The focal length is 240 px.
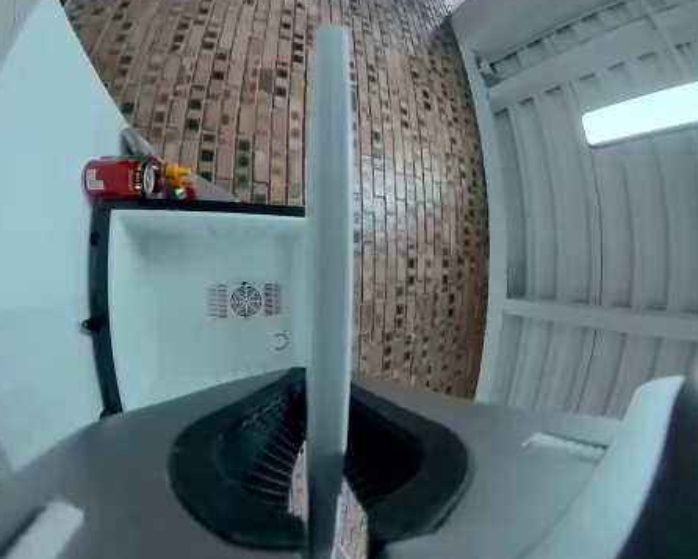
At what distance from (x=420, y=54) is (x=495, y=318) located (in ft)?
5.79

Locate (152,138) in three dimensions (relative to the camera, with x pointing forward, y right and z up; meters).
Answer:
(0.501, -0.600, 0.428)

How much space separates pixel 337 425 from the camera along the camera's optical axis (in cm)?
7.5

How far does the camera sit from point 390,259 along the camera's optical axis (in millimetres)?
1007

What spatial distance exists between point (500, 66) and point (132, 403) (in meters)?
2.92

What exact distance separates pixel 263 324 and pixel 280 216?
0.33 meters

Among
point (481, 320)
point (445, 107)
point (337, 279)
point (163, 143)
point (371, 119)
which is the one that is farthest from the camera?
point (481, 320)

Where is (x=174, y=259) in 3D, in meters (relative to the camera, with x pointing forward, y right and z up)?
(0.483, -0.424, 0.042)

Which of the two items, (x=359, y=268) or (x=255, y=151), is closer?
(x=255, y=151)

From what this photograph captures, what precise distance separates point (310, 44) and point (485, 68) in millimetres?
1614

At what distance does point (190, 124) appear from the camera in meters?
0.56

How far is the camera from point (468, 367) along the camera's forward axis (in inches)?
55.41

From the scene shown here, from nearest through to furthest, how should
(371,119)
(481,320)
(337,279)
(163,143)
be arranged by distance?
(337,279) < (163,143) < (371,119) < (481,320)

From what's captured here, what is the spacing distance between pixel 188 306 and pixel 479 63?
8.294 ft

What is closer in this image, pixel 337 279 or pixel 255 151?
pixel 337 279

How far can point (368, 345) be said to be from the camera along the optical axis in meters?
0.99

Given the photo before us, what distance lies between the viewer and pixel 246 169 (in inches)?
26.46

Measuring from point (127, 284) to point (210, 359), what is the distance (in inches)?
11.48

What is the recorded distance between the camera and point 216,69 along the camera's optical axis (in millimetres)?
560

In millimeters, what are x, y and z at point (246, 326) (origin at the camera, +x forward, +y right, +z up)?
(593, -271, -131)

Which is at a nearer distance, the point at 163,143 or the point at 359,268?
the point at 163,143

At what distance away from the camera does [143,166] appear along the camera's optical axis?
26.5cm

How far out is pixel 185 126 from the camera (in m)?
0.55
